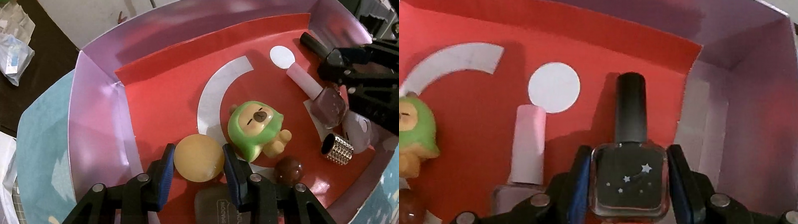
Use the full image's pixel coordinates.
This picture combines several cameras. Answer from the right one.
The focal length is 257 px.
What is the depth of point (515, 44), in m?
0.155
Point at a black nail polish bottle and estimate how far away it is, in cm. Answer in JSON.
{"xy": [630, 182], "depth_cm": 10.3}
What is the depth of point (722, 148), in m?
0.149
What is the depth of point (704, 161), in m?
0.146
